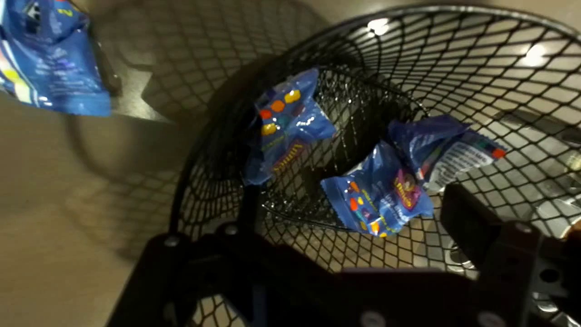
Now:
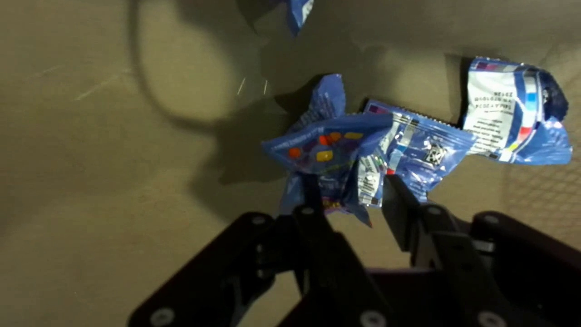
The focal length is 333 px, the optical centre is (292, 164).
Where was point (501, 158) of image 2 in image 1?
[19, 97]
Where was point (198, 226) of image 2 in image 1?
out of view
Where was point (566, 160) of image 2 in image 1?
[103, 109]
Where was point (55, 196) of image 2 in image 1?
out of view
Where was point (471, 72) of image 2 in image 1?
out of view
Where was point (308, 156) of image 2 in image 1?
moved
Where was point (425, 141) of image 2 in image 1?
out of view
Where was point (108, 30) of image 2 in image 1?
out of view
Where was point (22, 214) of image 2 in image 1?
out of view
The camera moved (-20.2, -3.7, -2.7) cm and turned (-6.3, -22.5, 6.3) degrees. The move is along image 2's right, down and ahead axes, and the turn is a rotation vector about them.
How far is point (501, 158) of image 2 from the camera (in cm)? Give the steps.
Match in image 1: (19, 97)
Lens distortion: small
Without the rotation = (19, 97) rotated by (6.3, 22.5, -6.3) degrees = (182, 94)
Disparity in x = 182 - 501 = -319 px
Pixels from centre = 182 - 292 = -110 px
Depth = (focal length · move right - pixels from centre · move ahead) / disparity = (333 · (-20.2) - (-110) · (-2.7)) / (-319) = (-6726.6 - 297) / (-319) = -7023.6 / (-319) = 22.0 cm
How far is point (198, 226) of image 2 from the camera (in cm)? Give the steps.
Match in image 1: out of view, so can't triangulate
Depth ≈ 27.0 cm
